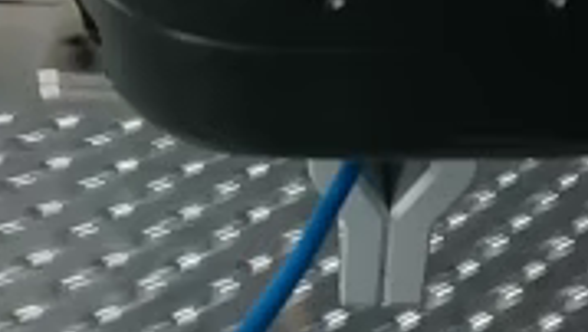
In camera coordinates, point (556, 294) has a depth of 27.9 centimetres.
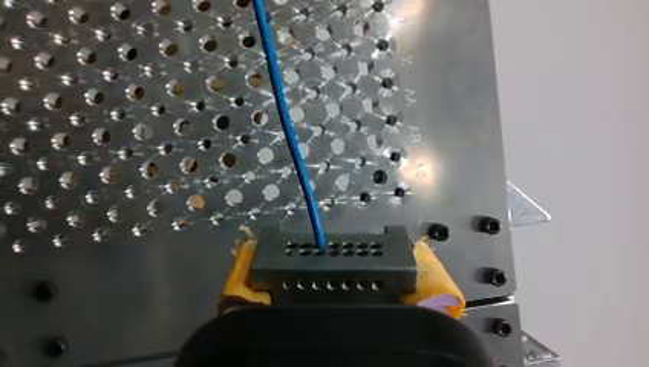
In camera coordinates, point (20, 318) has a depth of 23.9 centimetres.
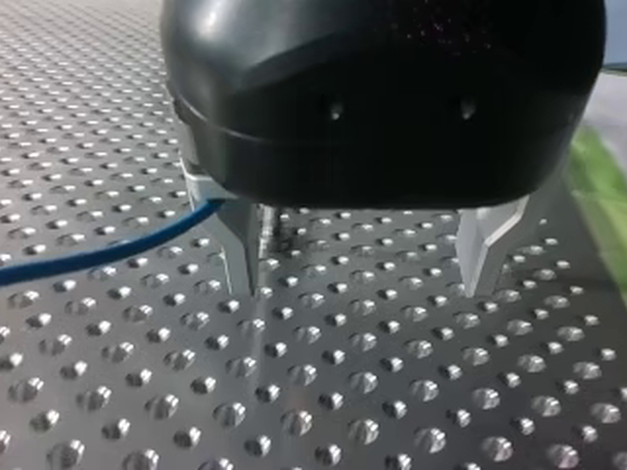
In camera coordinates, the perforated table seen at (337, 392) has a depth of 18.8 centimetres.
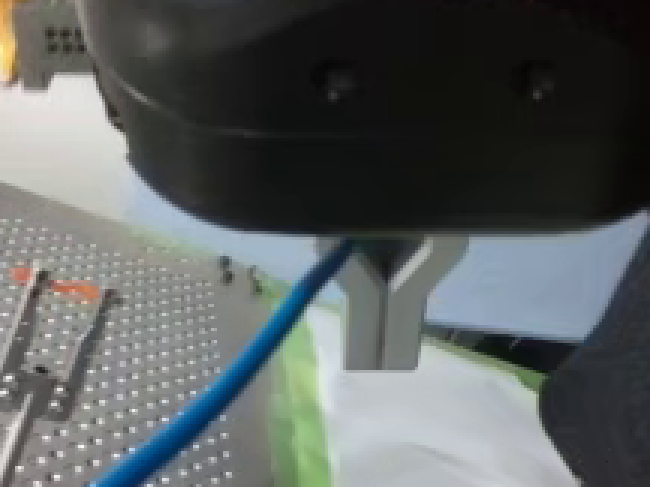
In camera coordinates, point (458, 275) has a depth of 96.7 centimetres.
